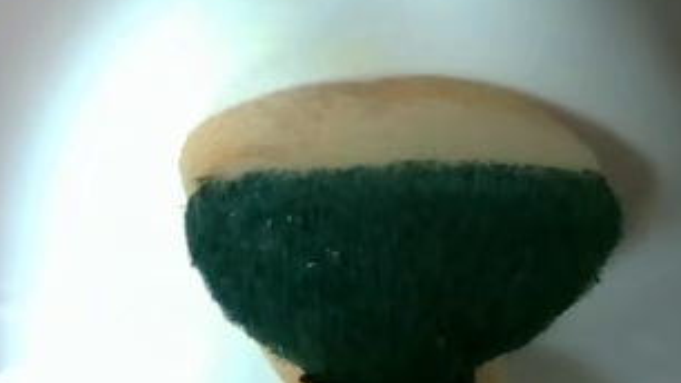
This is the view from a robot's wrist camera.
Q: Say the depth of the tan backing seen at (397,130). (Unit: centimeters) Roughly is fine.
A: approx. 9 cm
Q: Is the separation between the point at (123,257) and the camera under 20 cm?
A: yes
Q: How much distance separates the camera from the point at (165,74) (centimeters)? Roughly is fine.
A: approx. 9 cm
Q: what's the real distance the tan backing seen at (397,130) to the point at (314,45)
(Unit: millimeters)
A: approx. 16 mm
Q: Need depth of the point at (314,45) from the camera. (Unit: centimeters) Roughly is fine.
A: approx. 9 cm
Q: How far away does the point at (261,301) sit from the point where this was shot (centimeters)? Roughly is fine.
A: approx. 9 cm
